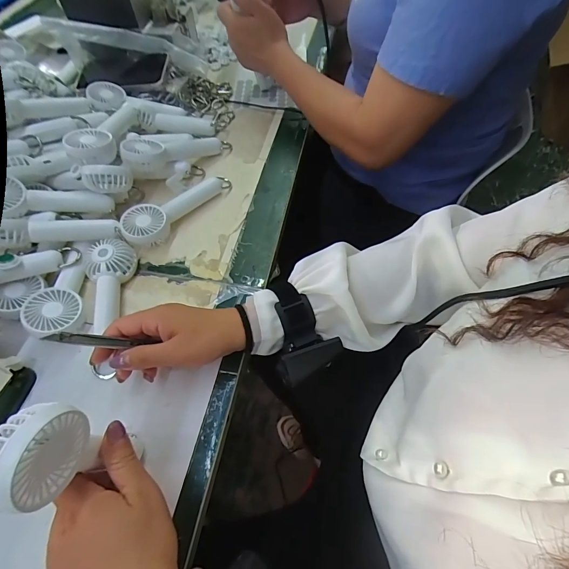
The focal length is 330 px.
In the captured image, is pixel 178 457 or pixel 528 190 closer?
pixel 178 457

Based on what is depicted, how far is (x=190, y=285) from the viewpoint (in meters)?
0.404

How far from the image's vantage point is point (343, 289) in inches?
12.29

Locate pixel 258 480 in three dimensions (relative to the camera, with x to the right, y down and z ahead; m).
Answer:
(-0.071, 0.543, 0.918)

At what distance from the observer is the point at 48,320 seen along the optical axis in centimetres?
35.3

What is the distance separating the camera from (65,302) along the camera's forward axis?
1.205 feet

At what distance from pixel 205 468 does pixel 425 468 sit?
19.1cm

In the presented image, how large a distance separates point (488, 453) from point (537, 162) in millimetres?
1749

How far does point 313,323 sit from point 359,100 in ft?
1.039

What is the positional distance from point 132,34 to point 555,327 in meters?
0.704

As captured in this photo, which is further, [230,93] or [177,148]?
[230,93]

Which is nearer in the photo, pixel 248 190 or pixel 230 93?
pixel 248 190

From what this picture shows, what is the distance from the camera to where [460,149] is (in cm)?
50.2

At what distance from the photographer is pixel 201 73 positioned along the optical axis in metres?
0.579

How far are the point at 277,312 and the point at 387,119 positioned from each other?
0.905 feet

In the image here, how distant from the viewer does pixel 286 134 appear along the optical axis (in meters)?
0.557

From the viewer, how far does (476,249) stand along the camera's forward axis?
0.279 metres

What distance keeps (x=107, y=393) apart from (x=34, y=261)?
6.93 inches

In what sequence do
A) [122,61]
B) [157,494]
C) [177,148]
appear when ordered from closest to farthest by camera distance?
[157,494], [177,148], [122,61]

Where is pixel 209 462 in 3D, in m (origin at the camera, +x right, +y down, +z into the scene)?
(-0.069, 0.165, 0.306)

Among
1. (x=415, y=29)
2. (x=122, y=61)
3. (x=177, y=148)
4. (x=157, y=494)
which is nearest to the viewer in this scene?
(x=157, y=494)

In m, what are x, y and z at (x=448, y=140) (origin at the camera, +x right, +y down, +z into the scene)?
(0.240, -0.211, 0.486)

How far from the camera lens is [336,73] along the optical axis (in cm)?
98.6
